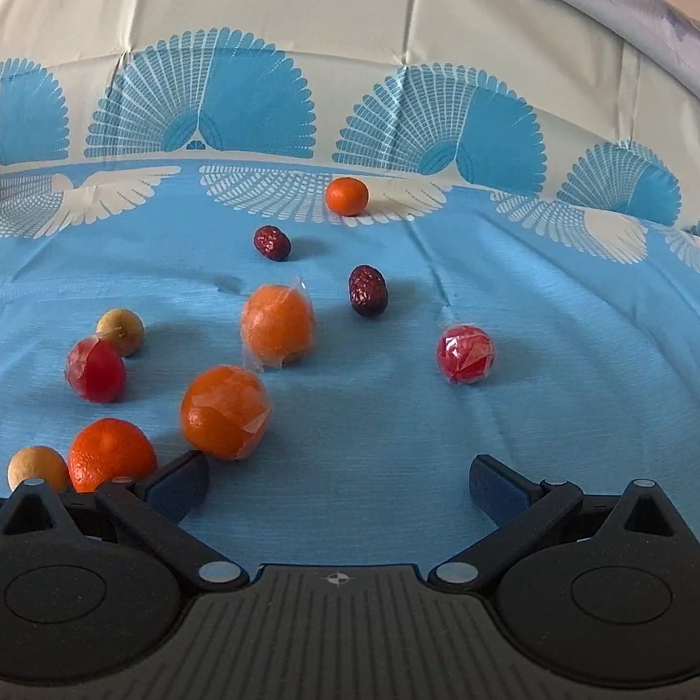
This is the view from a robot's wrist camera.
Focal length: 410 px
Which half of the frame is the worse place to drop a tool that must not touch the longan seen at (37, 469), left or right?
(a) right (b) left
(b) left

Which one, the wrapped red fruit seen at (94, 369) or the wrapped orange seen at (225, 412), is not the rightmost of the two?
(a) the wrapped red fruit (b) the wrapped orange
(a) the wrapped red fruit

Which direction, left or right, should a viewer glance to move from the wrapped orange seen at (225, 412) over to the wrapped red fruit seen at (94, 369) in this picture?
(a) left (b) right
(a) left

